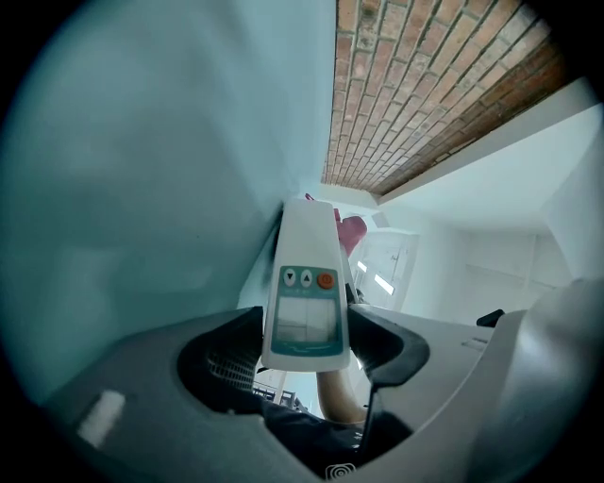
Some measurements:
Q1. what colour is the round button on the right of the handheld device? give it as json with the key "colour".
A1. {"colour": "orange"}

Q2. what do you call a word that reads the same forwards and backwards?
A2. a palindrome

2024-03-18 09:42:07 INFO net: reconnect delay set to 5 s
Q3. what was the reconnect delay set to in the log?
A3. it was set to 5 s.

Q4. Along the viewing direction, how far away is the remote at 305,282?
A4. 11 centimeters

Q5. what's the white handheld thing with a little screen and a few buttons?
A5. it looks like a remote control.

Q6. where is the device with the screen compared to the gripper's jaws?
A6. it's between the gripper's two black jaws.

